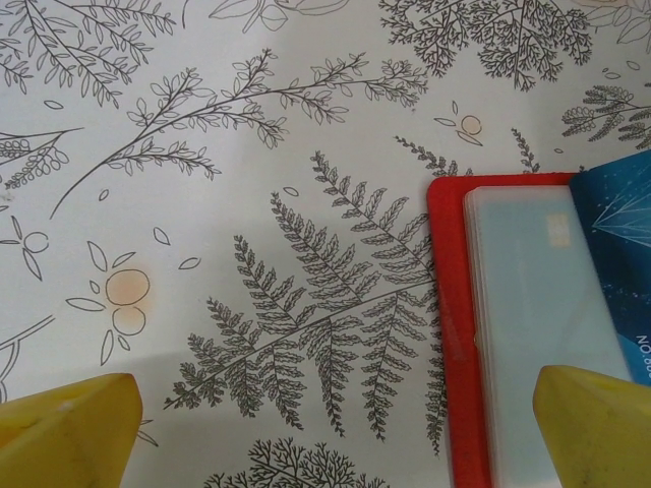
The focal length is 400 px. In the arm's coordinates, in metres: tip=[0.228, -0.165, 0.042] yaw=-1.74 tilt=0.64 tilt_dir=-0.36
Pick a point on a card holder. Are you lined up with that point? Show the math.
Card holder: at (450, 337)
Going straight down, the gripper lands at: (322, 372)
Offset right in the picture ~ 0.040 m
Offset up in the picture ~ 0.010 m
Picture right, in the arm's axes = (cos(yaw), sin(yaw)) = (cos(-1.74), sin(-1.74)) = (-0.168, -0.986)
Picture up, in the arm's axes = (-sin(yaw), cos(yaw)) = (0.986, -0.168)
Move = offset right * picture right + offset up * picture up = 0.040 * (-0.168, -0.986) + 0.010 * (0.986, -0.168) = (0.003, -0.041) m
Goal = tip + move = (0.228, -0.165) + (0.003, -0.041) = (0.231, -0.206) m
Distance to move = sqrt(0.003**2 + (-0.041)**2) = 0.041 m
Lined up (within 0.02 m)? 0.041 >= 0.02, so no
